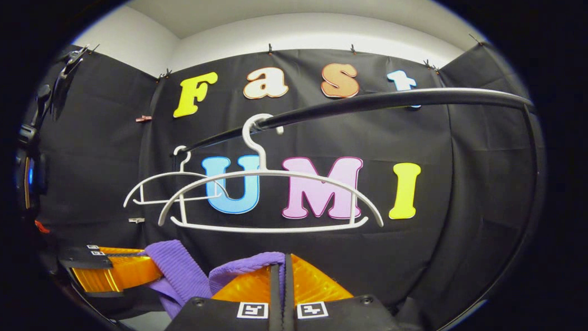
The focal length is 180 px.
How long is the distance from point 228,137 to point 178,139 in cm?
67.6

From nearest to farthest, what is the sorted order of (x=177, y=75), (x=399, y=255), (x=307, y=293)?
(x=307, y=293), (x=399, y=255), (x=177, y=75)

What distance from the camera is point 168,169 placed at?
76.2 cm

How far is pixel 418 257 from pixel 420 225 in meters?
0.231

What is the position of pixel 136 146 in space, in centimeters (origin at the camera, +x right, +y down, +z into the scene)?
(-86.8, -13.7, 70.0)

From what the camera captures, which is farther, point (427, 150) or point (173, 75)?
point (173, 75)

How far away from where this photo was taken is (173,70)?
88.2 centimetres

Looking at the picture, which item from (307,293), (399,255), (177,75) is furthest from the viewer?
(177,75)

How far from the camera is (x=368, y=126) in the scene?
748mm

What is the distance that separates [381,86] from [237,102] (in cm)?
73.1

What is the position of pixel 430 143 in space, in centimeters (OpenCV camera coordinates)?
(71.3, -14.1, 72.1)

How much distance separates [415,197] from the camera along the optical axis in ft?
2.338

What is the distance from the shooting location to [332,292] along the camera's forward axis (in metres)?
0.073

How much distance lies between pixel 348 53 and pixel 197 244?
56.52 inches

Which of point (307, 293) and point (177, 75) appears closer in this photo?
point (307, 293)

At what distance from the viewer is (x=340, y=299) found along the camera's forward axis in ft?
0.200

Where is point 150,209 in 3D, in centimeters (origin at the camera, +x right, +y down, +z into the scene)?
(-77.9, 26.4, 71.3)

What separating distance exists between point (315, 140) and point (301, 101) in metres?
0.219

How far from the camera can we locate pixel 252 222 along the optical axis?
2.478 feet

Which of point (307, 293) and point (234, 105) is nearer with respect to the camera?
point (307, 293)

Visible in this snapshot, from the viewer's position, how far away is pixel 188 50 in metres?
0.916

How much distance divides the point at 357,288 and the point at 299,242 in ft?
1.552

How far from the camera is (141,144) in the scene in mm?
739
